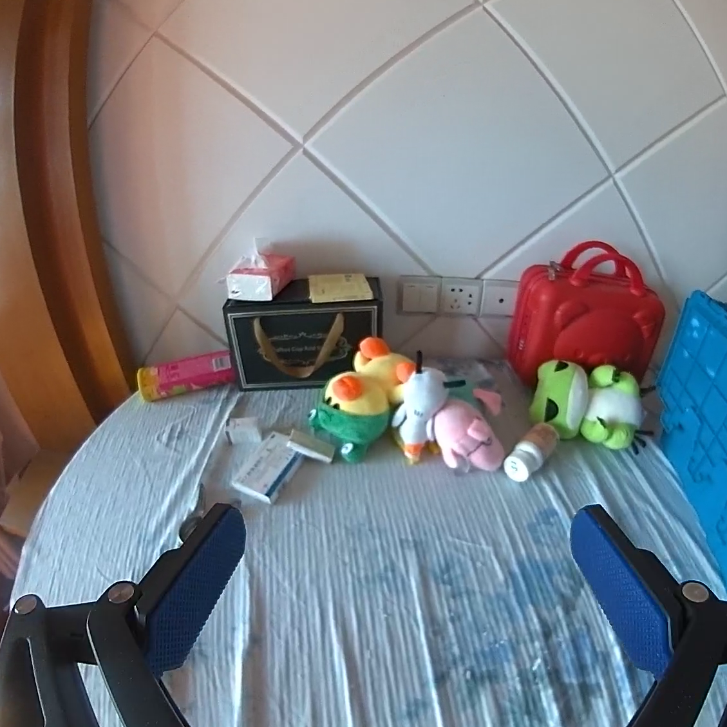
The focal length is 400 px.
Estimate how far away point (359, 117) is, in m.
0.562
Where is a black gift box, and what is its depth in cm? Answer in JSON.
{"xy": [304, 337], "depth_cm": 67.1}
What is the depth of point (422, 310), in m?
0.794
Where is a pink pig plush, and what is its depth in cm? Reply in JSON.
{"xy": [469, 434], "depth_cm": 55.9}
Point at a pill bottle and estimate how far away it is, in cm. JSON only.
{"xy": [530, 453], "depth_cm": 57.9}
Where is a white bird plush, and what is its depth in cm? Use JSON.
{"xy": [420, 405], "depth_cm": 57.2}
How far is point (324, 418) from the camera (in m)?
0.595
